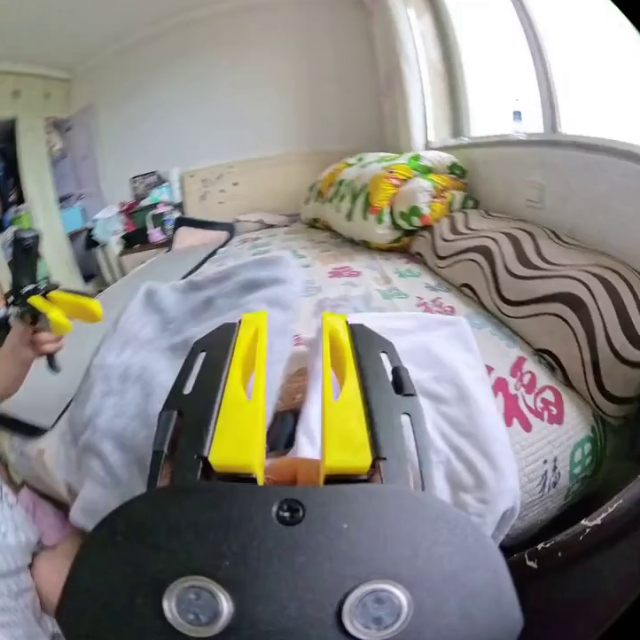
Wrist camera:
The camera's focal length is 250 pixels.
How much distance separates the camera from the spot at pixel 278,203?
approximately 220.3 cm

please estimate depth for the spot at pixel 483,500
approximately 21.1 cm

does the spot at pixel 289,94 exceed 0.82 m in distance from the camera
yes

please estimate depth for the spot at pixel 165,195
approximately 193.3 cm

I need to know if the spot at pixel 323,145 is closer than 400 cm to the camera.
yes

